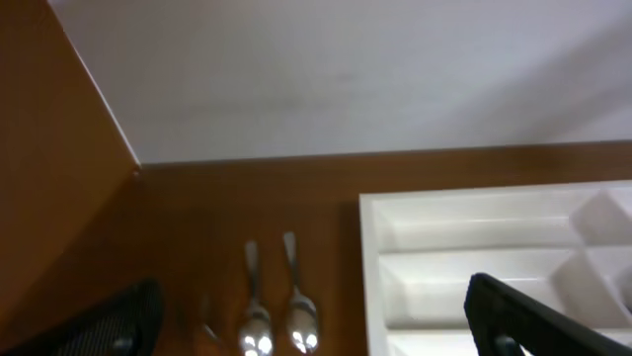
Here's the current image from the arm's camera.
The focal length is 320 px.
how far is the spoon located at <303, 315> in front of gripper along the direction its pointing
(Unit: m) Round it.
0.21 meters
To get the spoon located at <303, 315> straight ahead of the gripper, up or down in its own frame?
down
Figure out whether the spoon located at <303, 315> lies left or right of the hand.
left
